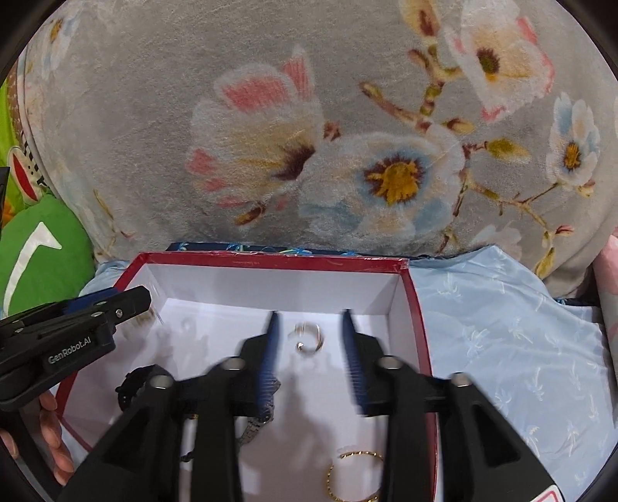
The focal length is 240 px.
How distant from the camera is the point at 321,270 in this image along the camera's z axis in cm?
23.6

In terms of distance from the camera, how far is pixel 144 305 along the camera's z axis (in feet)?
0.448

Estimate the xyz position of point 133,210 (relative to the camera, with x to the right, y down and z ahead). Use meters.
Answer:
(-0.296, -0.082, 0.314)

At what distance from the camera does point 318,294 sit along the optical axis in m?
0.259

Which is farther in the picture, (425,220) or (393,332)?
(425,220)

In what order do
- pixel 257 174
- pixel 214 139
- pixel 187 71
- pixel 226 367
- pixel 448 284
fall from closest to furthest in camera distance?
1. pixel 226 367
2. pixel 187 71
3. pixel 214 139
4. pixel 257 174
5. pixel 448 284

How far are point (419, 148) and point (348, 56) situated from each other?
125 millimetres

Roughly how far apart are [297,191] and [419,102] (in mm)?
179

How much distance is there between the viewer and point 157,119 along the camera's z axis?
208 millimetres

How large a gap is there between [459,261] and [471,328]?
0.112 meters

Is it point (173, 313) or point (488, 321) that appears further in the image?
point (173, 313)

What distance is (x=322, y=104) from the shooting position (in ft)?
0.677

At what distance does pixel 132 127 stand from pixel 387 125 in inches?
12.45

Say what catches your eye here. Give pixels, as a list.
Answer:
- large gold hoop (353,475)
- small gold hoop earring (309,340)

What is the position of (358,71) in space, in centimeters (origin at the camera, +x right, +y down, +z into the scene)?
(4.6, -18.2, 17.6)

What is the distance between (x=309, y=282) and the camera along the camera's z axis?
248 millimetres

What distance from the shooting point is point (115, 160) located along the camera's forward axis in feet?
0.804

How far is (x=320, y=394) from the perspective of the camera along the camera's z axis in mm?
208
